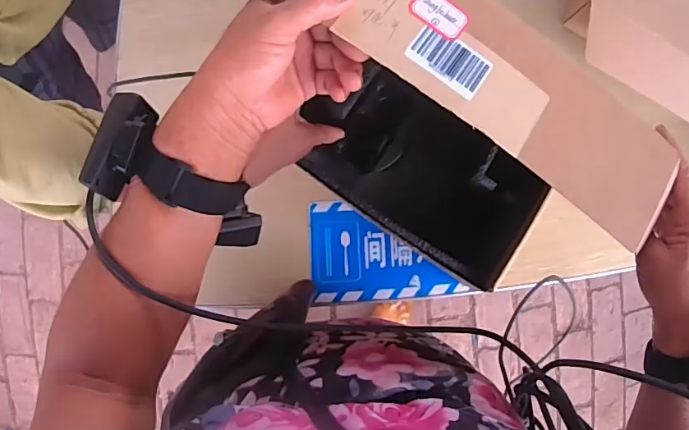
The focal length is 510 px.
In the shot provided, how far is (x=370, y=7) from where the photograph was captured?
0.30 m

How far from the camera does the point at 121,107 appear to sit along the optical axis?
0.30 metres

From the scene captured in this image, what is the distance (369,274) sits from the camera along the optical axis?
0.60 meters

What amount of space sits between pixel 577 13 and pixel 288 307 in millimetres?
554

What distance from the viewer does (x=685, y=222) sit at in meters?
0.33

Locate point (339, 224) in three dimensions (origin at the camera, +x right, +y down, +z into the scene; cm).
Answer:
(-0.6, 1.1, 59.9)

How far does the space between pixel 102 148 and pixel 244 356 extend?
212mm

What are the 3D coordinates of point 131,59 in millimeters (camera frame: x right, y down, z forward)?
(-271, -191, 581)

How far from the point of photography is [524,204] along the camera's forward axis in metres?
0.55

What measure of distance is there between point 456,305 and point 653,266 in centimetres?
106.0

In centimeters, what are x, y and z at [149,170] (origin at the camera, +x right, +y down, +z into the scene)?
(-11.9, -2.5, 29.3)

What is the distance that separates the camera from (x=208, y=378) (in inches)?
16.48

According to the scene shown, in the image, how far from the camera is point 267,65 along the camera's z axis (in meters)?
0.29

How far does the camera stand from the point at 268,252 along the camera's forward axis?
687 mm

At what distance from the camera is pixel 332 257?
0.60 metres
